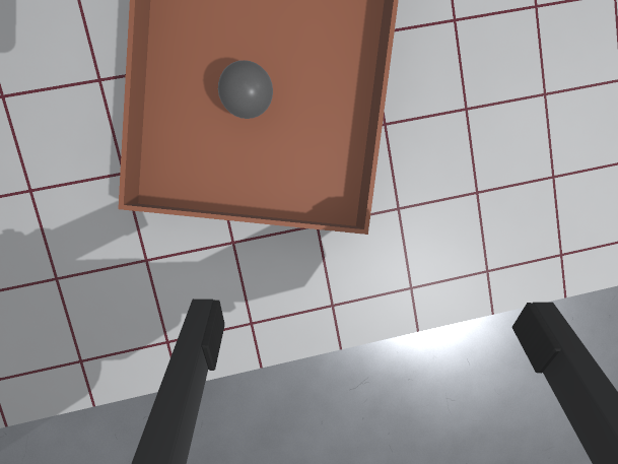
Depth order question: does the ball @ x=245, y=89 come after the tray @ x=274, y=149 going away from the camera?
No
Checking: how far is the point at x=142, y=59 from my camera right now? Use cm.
18.9 centimetres
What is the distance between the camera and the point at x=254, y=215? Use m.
0.210 metres
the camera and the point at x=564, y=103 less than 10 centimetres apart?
No
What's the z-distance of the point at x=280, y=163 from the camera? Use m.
0.209 metres
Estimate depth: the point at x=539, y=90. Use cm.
22.3 centimetres
